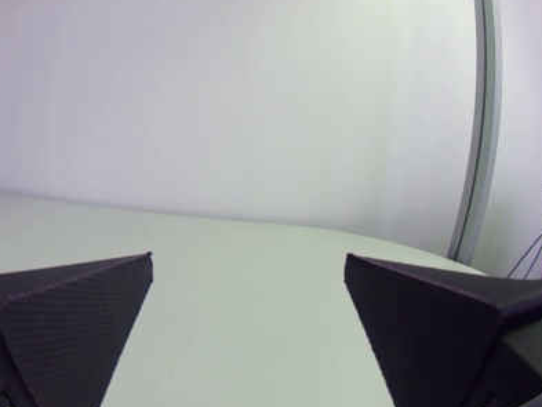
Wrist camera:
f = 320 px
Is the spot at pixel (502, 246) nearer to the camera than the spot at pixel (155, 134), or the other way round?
the spot at pixel (155, 134)
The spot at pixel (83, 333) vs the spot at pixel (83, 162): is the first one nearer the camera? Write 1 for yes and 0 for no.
1
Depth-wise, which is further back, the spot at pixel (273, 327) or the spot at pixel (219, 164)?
the spot at pixel (219, 164)
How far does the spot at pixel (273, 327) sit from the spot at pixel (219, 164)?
48.9 cm
